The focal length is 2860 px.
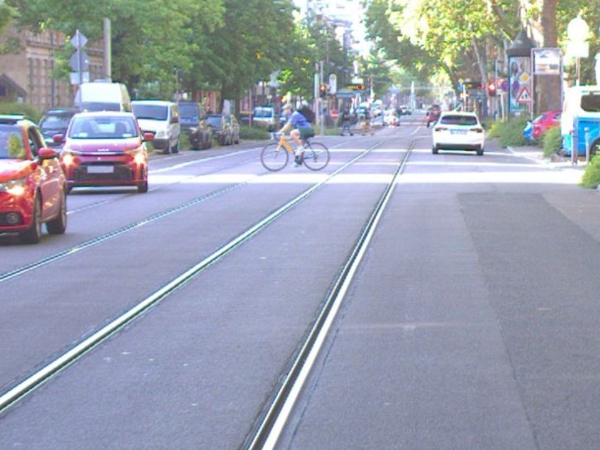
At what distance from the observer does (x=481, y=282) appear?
80.9 ft

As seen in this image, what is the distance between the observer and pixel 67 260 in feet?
93.1

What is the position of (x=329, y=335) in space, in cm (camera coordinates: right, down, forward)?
(20, 73, 1909)

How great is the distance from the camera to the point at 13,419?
1419 centimetres

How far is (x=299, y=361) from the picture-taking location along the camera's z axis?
17.1 m

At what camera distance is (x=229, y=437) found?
42.7ft

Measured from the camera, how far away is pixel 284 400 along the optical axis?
1489 cm

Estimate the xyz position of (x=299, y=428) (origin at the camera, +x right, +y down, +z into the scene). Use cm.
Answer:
(0, 98, 1383)

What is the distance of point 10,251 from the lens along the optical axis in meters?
29.7

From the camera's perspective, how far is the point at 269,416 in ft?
46.3

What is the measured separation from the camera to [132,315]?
20980 millimetres

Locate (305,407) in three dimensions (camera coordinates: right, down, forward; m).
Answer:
(0.03, 0.94, 14.94)
